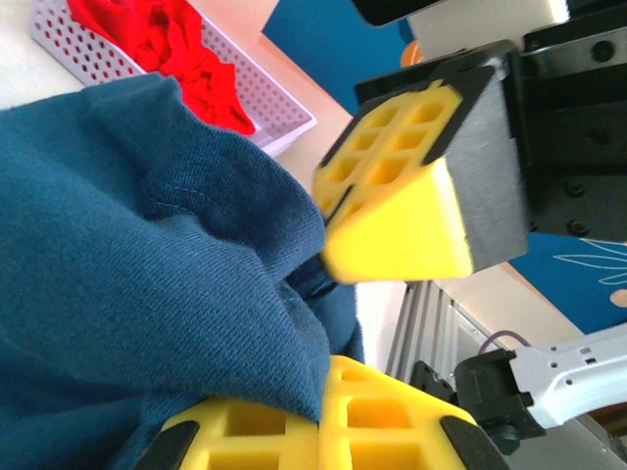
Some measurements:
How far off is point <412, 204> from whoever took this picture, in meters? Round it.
Approximately 0.10 m.
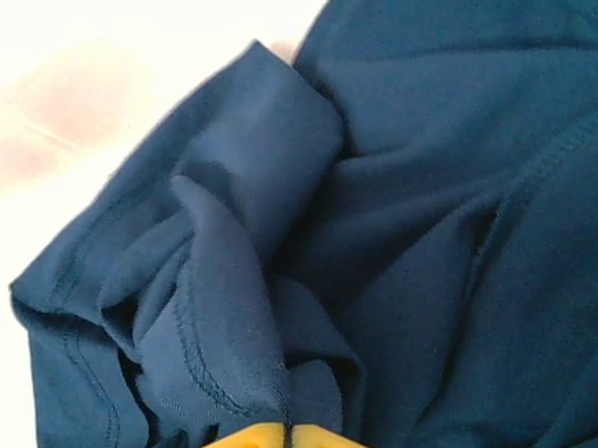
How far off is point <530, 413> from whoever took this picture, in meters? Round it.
Approximately 0.15 m.
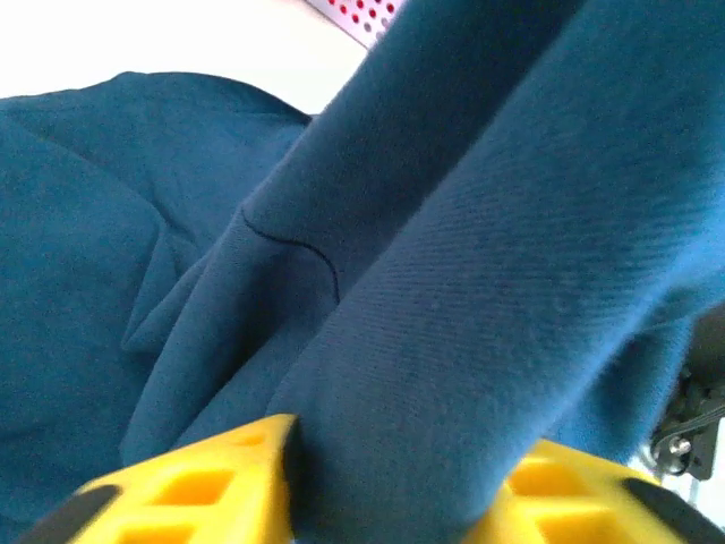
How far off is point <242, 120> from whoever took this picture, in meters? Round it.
Approximately 0.34 m.
